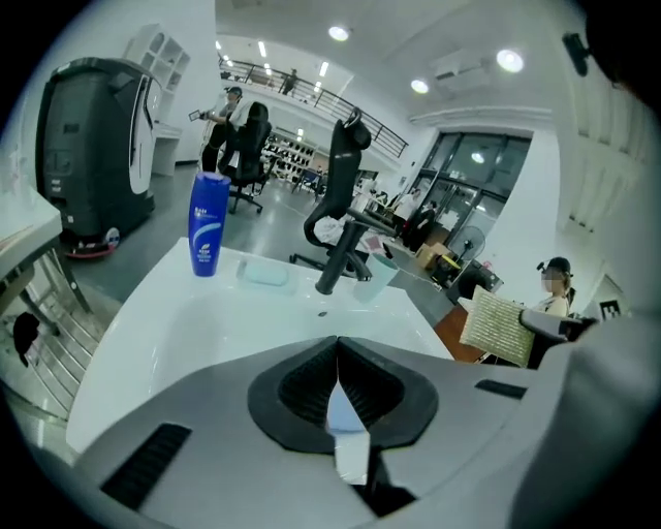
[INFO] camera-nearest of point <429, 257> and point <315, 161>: Point <429, 257>
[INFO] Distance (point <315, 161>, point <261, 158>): 3.53 m
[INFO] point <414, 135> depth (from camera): 4.24 m
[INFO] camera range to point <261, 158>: 1.37 m
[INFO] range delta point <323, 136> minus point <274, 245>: 2.52 m
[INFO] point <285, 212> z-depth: 2.15 m
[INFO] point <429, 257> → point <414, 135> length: 4.59 m
